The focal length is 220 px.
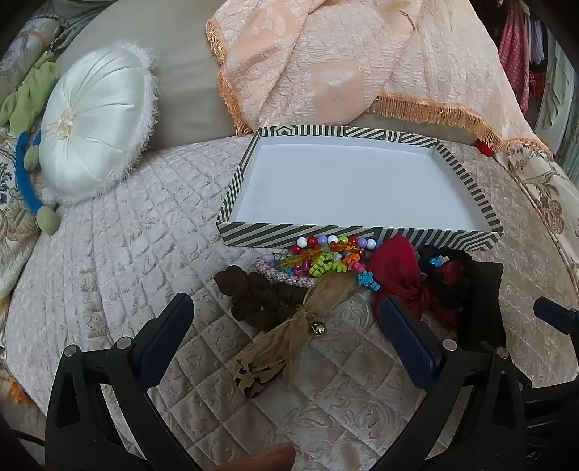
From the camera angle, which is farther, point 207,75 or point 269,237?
point 207,75

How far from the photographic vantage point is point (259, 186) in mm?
291

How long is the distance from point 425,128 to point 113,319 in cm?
65.6

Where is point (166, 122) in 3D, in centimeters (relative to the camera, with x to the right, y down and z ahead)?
(-29.3, -28.0, 43.2)

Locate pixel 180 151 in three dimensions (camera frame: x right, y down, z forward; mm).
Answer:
(-235, -190, 427)

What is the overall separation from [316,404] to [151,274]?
8.26 inches

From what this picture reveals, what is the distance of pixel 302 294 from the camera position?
163mm

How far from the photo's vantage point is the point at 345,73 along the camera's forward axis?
0.325 metres

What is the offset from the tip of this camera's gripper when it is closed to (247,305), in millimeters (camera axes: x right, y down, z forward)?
(-31, 19, 38)

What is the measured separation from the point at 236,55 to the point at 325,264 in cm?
39.2

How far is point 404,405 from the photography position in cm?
11.5

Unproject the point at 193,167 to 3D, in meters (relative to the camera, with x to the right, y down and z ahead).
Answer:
(-0.164, -0.122, 0.355)

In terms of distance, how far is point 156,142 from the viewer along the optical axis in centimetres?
46.3

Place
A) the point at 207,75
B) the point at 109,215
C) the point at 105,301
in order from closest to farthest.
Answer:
the point at 105,301 → the point at 109,215 → the point at 207,75

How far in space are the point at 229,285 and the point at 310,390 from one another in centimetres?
10.2

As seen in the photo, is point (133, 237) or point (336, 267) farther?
point (133, 237)

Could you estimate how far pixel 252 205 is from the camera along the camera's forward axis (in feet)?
0.877

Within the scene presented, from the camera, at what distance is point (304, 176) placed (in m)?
0.298

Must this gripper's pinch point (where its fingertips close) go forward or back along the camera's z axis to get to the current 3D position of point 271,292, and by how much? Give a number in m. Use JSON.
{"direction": "forward", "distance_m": 0.043}

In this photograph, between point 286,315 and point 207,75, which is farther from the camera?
point 207,75

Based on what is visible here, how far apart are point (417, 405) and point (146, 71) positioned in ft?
2.085

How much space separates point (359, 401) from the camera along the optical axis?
12.4cm

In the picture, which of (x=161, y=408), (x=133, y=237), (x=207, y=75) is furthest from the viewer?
(x=207, y=75)

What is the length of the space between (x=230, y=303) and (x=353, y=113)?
40.2 centimetres

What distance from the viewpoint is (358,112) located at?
14.86 inches

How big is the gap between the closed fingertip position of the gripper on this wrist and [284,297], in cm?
4.2

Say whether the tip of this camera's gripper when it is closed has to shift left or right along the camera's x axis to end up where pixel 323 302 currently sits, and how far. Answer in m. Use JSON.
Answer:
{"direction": "right", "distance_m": 0.027}
